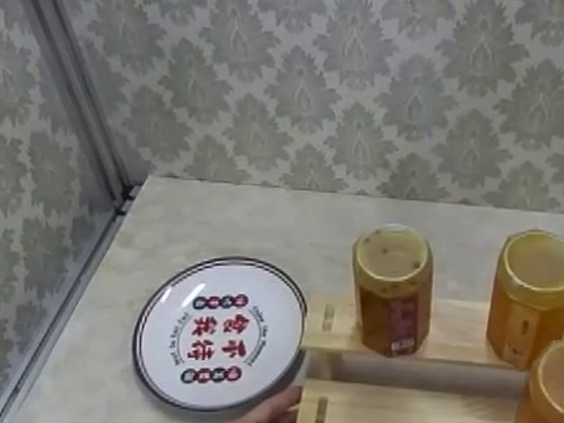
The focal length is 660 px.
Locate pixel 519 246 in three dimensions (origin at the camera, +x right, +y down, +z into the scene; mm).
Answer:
(200, 30, 551)

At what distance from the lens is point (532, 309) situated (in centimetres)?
54.2

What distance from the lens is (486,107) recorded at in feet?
2.49

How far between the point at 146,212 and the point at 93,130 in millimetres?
135

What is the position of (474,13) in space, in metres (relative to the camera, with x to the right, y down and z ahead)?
(0.204, -0.209, 0.670)

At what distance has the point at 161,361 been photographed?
78.2 cm

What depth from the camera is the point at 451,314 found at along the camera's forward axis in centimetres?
66.1

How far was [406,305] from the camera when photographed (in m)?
0.57

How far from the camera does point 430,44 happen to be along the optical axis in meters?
0.71

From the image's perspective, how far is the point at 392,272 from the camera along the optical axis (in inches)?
21.80

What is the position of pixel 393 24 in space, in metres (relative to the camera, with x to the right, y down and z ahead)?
(0.122, -0.206, 0.705)

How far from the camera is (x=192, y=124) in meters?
0.90

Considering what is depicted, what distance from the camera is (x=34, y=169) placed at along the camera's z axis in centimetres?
85.1
